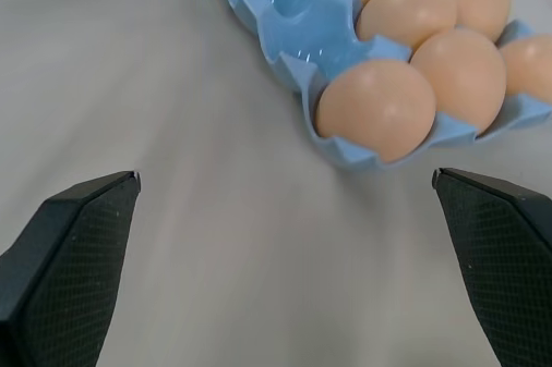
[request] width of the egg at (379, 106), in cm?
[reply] 4.3
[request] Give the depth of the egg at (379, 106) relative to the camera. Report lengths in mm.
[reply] 163
